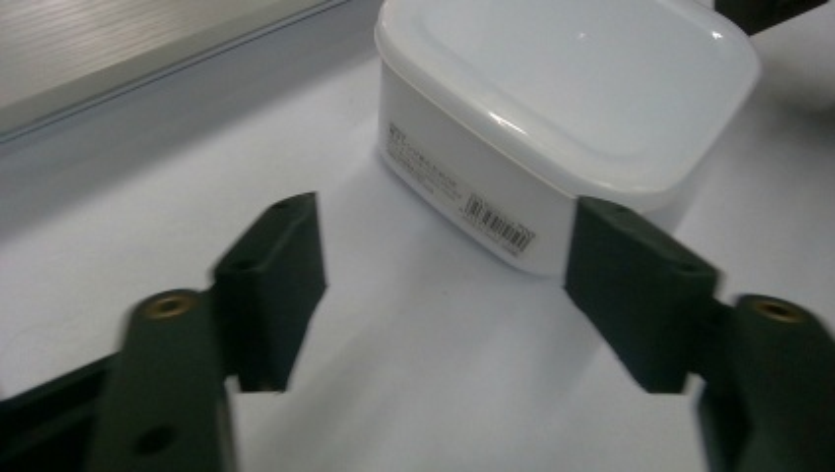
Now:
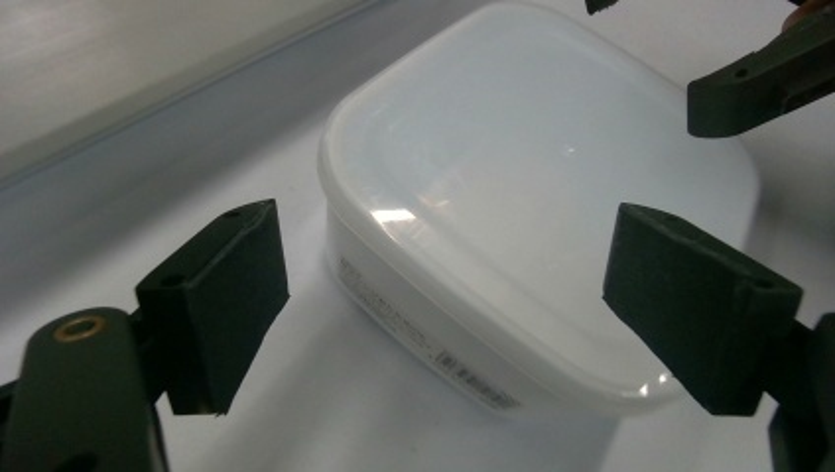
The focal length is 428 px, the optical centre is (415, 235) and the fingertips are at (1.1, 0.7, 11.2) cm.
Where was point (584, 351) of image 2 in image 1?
[598, 165]
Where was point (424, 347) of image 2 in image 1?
[455, 198]
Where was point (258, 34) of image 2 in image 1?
out of view
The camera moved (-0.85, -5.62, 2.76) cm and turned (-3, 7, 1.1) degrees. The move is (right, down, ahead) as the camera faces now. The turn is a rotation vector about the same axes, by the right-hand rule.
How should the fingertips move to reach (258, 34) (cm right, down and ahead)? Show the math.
In image 1: out of view, so can't triangulate
Depth ≈ 18.9 cm
Right of the camera = (x − centre x) × depth ÷ focal length = (258 − 415) × 18.9 ÷ 428 = -6.9 cm
Down from the camera = (y − centre y) × depth ÷ focal length = (34 − 235) × 18.9 ÷ 428 = -8.9 cm
From the fingertips = (right, down, depth) − fingertips = (-6.9, -8.9, 18.9) − (1.1, 0.7, 11.2) = (-8.0, -9.6, 7.7) cm
Is that point where the fingertips would close? no
